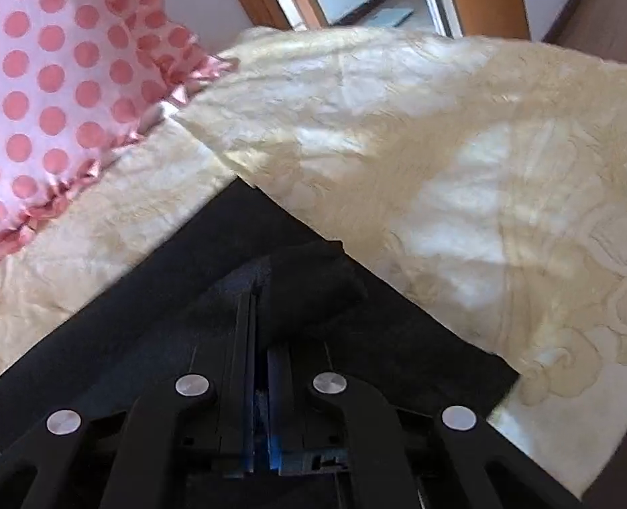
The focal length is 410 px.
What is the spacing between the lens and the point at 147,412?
0.229ft

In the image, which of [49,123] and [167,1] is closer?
[49,123]

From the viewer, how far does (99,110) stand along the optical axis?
352mm

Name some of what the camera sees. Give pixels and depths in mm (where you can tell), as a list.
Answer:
- cream patterned cover [463,165]: 195 mm
- pants [141,339]

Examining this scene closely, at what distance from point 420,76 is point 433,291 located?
0.547 feet

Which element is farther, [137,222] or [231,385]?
[137,222]

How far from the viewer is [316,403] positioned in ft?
0.261

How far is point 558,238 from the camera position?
149 millimetres

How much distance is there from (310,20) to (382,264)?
2.361 m

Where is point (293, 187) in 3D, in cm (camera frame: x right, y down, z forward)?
(-1.1, -3.9, 23.7)

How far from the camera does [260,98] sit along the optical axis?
0.328 meters

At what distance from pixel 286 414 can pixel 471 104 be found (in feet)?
0.683

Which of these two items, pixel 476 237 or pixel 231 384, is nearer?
pixel 231 384

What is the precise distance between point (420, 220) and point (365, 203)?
0.033 meters

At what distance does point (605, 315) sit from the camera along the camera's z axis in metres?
0.122

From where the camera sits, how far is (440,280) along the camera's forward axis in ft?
0.535

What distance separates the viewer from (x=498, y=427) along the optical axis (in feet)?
0.390

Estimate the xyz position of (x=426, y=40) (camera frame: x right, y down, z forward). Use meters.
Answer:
(0.091, -0.159, 0.278)
